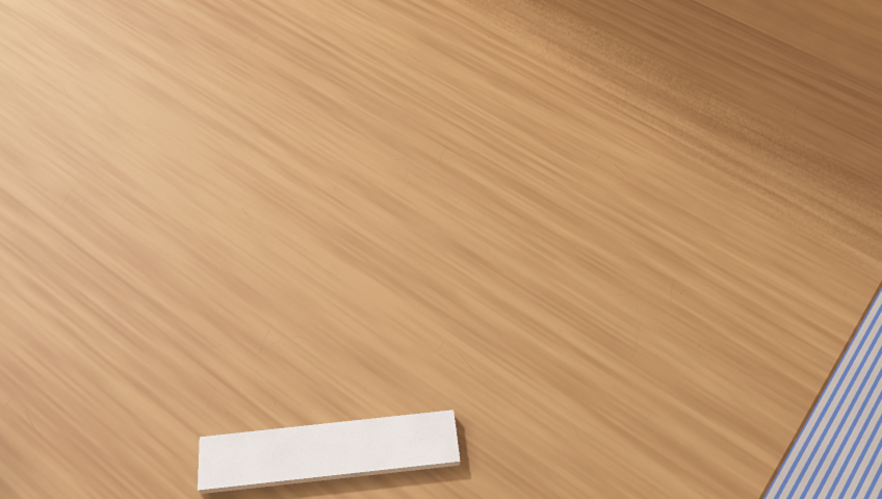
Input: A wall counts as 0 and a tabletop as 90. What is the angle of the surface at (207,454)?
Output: 90 degrees
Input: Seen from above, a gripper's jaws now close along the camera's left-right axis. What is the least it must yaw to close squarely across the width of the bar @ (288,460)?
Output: 84 degrees
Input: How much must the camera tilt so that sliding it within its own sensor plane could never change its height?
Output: 33 degrees
